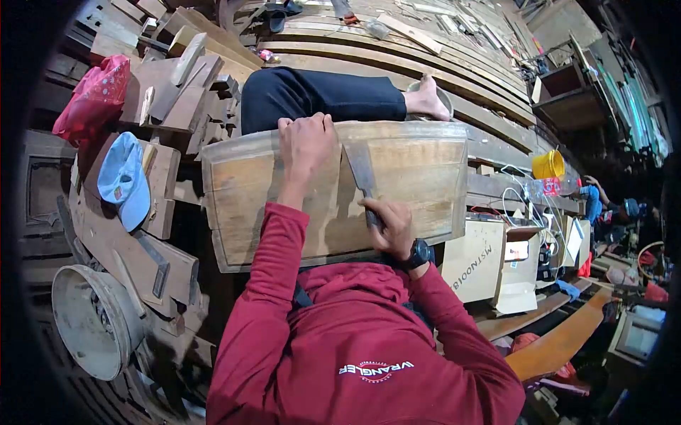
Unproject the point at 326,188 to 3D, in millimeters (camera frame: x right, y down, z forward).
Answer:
(-41, -38, 405)

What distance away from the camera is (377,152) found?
0.410 metres

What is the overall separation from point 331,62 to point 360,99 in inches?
33.63

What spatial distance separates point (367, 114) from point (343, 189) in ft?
0.617

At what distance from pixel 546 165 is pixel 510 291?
1.490 m

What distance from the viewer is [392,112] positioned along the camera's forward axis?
18.56 inches

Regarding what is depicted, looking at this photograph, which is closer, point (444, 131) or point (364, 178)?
point (364, 178)

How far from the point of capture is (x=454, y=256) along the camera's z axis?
56.8cm

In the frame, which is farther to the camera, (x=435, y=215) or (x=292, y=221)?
(x=435, y=215)

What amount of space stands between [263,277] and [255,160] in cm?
20.4

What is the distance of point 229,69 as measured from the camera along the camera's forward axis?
2.255ft

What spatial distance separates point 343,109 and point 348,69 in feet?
2.615

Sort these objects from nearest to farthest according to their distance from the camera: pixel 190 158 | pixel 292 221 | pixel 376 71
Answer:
pixel 292 221
pixel 190 158
pixel 376 71

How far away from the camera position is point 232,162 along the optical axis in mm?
358

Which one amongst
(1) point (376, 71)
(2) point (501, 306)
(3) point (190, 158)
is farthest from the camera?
(1) point (376, 71)

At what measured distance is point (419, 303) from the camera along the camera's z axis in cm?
41.6

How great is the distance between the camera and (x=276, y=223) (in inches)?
13.49

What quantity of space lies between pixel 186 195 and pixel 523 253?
1.301 m

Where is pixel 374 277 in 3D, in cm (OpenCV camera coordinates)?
(5.2, 13.6, 40.8)

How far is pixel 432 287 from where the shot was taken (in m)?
0.403

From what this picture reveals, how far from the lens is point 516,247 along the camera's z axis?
2.293ft

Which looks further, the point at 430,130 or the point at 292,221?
the point at 430,130

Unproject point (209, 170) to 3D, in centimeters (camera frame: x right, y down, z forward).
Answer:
(-27.5, -7.5, 36.3)
